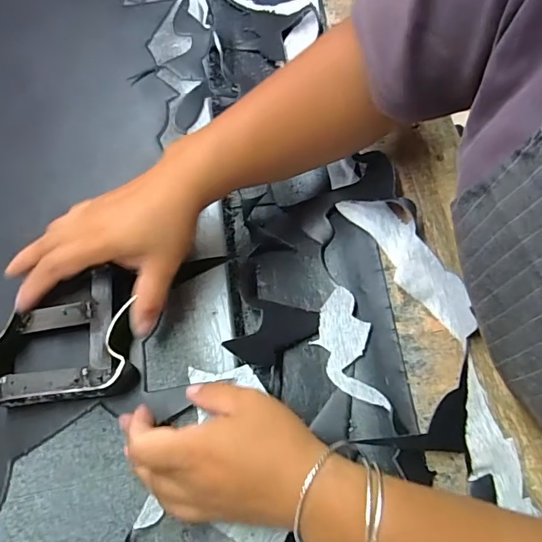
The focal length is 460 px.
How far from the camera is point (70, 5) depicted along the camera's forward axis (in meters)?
0.55

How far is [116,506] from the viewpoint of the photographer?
0.35 meters

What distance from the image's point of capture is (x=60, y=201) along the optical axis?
1.513ft

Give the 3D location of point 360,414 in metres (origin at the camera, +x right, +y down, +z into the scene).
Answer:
(0.074, 0.119, 0.384)

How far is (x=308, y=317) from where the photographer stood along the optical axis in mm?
422

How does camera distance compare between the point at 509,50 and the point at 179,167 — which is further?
the point at 179,167

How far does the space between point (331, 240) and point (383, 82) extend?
0.533 feet

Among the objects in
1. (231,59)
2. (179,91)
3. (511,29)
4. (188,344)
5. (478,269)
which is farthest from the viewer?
(231,59)

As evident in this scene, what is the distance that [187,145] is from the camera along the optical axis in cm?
36.0

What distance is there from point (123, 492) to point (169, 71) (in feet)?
1.36

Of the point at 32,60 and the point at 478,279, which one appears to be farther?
the point at 32,60

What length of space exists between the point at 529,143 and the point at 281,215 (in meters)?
0.28

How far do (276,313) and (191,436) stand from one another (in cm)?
15.2

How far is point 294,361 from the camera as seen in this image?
0.41 m

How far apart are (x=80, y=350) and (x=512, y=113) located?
0.36 m

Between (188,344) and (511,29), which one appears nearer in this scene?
(511,29)

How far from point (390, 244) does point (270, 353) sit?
0.15m

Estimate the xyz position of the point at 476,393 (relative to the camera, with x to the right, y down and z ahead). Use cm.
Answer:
(16.4, 9.8, 37.0)

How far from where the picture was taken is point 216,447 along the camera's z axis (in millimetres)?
285

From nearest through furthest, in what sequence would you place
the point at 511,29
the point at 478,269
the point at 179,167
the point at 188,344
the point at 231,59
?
the point at 511,29 → the point at 478,269 → the point at 179,167 → the point at 188,344 → the point at 231,59

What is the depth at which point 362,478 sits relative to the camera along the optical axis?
27.7 centimetres

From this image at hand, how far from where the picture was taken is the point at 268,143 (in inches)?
14.50

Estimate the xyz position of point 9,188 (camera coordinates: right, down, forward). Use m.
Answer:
(-0.265, -0.083, 0.468)
